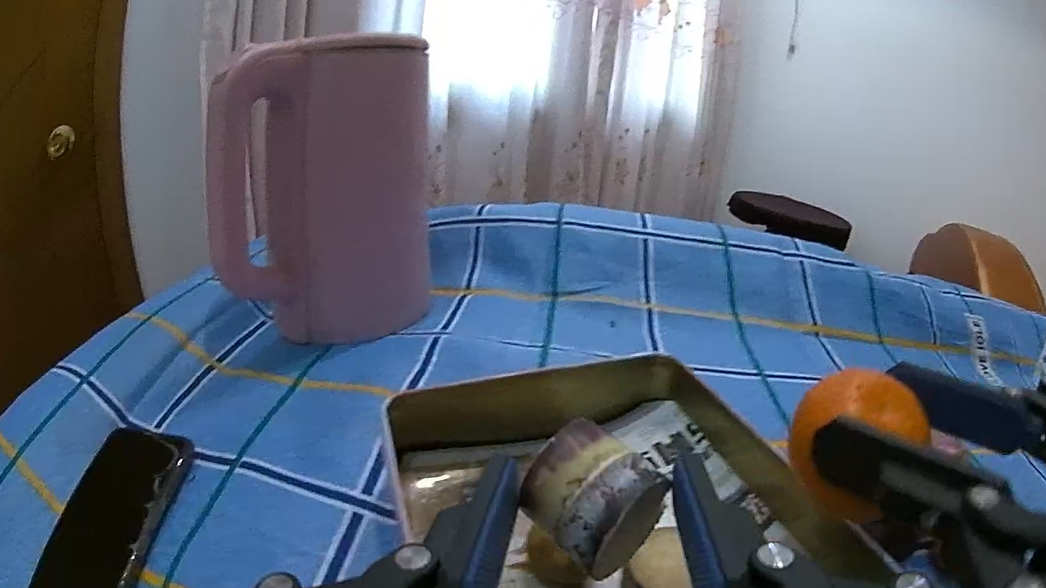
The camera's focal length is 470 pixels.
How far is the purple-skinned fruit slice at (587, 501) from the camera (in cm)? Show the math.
Actual size: about 3.1 cm
Opposite edges: (554, 543), (630, 448)
Size in pixels = sqrt((630 - 554)^2 + (543 - 448)^2) = 122 px
Depth = focal length * actual size / size in pixels = 470 * 3.1 / 122 = 11.9 cm
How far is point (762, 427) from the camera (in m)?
0.27
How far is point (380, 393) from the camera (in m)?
0.26
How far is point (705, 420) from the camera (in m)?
0.23
